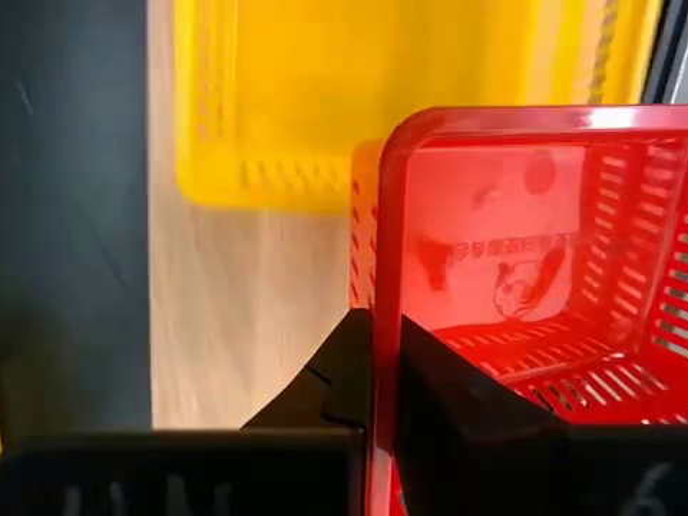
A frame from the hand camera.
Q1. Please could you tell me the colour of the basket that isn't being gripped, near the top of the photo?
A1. That basket is yellow.

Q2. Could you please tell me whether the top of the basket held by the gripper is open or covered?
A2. Open

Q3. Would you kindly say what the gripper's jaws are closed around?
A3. The gripper's jaws are closed around the rim and side wall of a basket.

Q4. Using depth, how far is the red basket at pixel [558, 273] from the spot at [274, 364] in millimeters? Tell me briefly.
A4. approx 129mm

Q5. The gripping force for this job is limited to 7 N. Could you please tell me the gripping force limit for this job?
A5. 7 N

